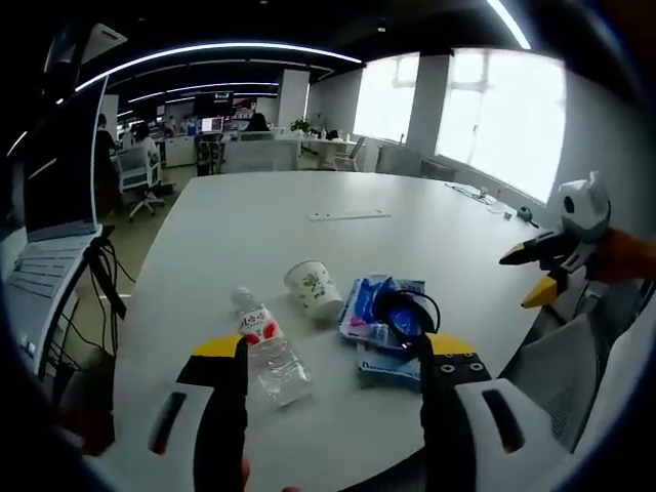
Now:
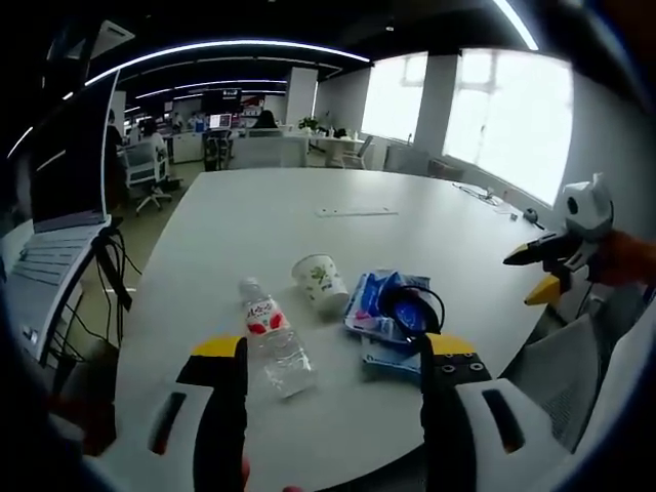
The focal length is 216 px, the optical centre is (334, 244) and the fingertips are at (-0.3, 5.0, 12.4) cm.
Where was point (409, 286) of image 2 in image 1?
[403, 290]
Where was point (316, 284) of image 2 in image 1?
[308, 292]
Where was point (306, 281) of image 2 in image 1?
[299, 289]
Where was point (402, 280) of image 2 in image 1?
[396, 285]
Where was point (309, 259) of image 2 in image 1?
[301, 267]
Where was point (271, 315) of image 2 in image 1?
[264, 324]
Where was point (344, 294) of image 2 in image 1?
[338, 301]
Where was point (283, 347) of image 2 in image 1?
[277, 357]
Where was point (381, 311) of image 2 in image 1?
[376, 317]
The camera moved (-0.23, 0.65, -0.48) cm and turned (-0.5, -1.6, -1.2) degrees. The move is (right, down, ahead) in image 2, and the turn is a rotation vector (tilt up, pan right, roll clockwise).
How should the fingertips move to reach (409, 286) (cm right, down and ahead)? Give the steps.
Same point in image 1: (403, 290)
Lens distortion: small
With the camera's turn undone = (403, 290) rotated by (0.5, 1.6, 1.2) degrees = (409, 290)
Shift in y = 290 - 286 = 4 px, too small to triangulate
Depth by eye: about 34.7 cm
Right of the camera: about 12.7 cm
Down from the camera: about 7.2 cm
From the fingertips = (right, down, depth) - fingertips = (12.7, 7.2, 34.7) - (-0.3, 5.0, 12.4) = (13.0, 2.2, 22.3) cm
Would closing now pinch that exact spot? no
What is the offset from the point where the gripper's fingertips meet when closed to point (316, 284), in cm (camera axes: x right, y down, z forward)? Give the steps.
Same point in image 1: (308, 292)
Lens distortion: small
With the camera's turn undone = (308, 292) rotated by (0.5, 1.6, 1.2) degrees = (313, 289)
Shift in y = 289 - 284 = 5 px, too small to triangulate
Depth by eye: about 30.4 cm
Right of the camera = (x - centre x) * depth / focal length = (316 - 334) * 30.4 / 216 = -2.5 cm
Down from the camera = (y - centre y) * depth / focal length = (284 - 244) * 30.4 / 216 = 5.6 cm
From the fingertips = (right, down, depth) - fingertips = (-2.5, 5.6, 30.4) - (-0.3, 5.0, 12.4) = (-2.2, 0.6, 18.0) cm
Would closing now pinch that exact spot? no
